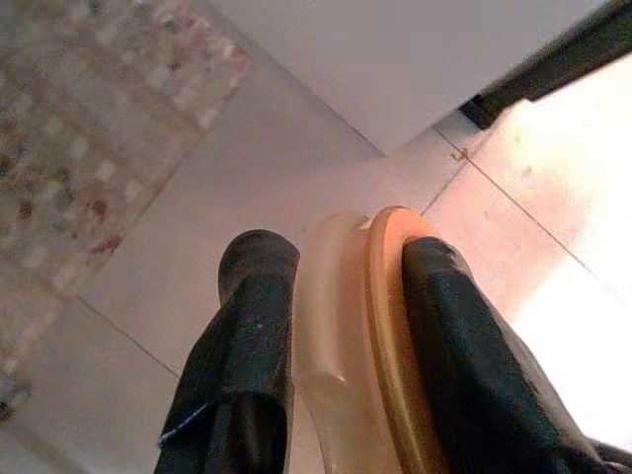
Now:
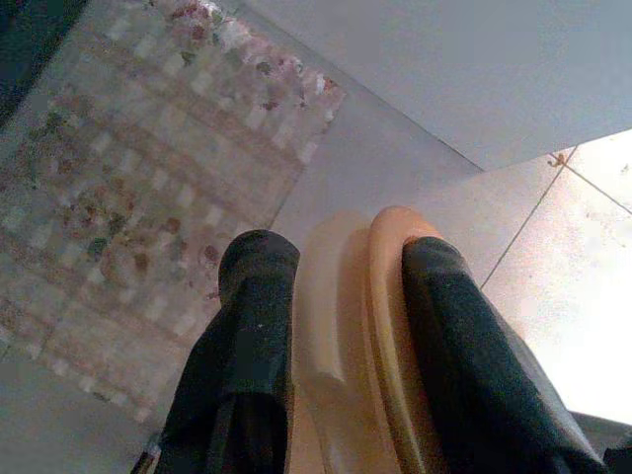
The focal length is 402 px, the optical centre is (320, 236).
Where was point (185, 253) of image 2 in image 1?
[72, 204]
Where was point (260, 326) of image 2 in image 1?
on the gripper
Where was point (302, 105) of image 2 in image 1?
[208, 69]
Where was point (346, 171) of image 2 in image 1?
[245, 140]
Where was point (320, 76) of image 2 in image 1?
[228, 42]
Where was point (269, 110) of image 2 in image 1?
[173, 69]
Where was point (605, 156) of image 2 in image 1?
[510, 156]
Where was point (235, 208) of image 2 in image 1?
[128, 165]
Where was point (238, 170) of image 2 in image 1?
[135, 127]
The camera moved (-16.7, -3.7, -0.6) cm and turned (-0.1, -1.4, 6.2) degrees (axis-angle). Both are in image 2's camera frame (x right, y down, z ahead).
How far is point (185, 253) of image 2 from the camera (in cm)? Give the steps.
In image 1: (72, 204)
Lens distortion: small
Corrected for the turn = (72, 204) rotated by (0.1, 1.4, -6.2) degrees = (83, 230)
Shift in x = 83 - 185 = -102 px
Pixels from centre = 83 - 320 = -237 px
Depth = (focal length * move right - pixels from centre * move ahead) / shift = (402 * (-16.7) - (-237) * (-0.6)) / (-102) = (-6713.4 - 142.2) / (-102) = -6855.6 / (-102) = 67.2 cm
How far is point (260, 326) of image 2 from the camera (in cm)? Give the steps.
In image 1: it moves with the camera, so can't triangulate
Depth ~ 6.0 cm
